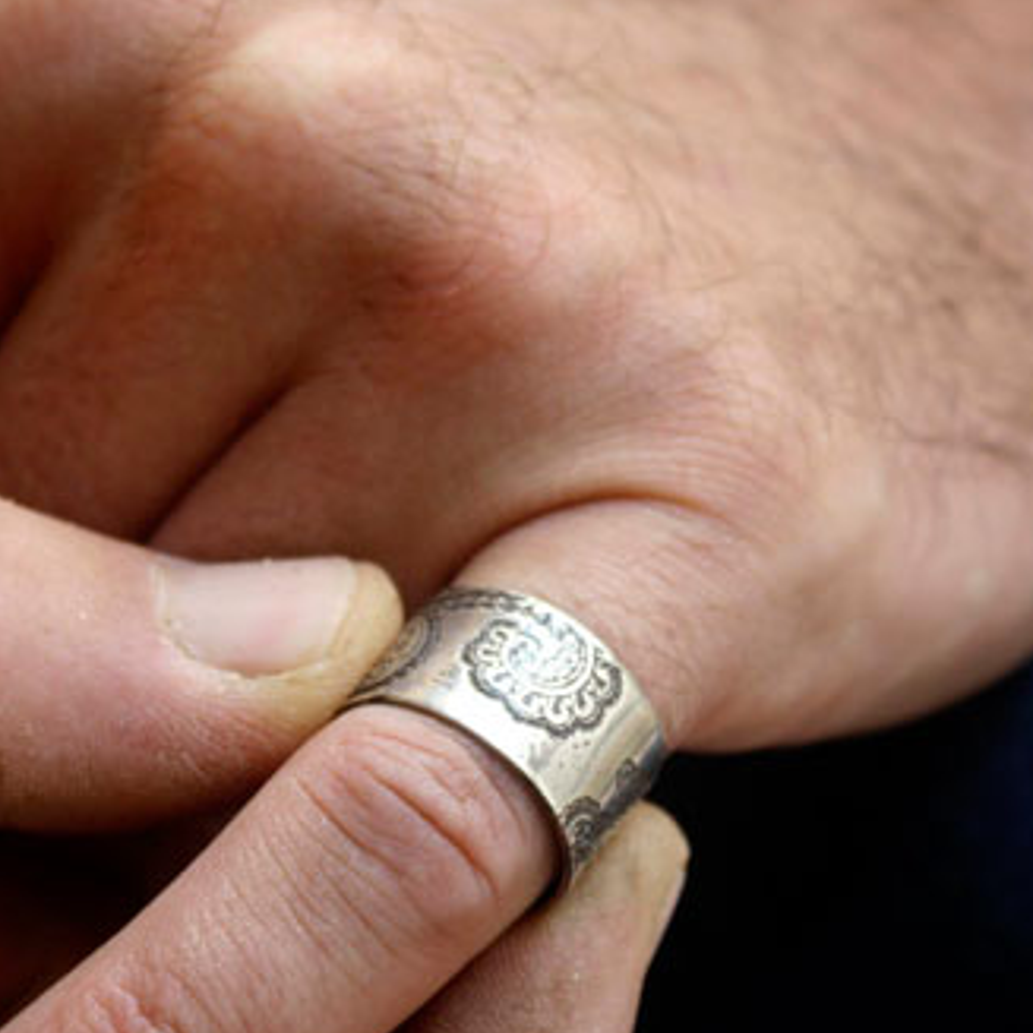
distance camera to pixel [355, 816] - 17.0 centimeters
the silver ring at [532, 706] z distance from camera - 17.3 centimeters
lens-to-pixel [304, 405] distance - 19.6 centimeters
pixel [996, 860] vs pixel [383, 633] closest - Pixel [383, 633]
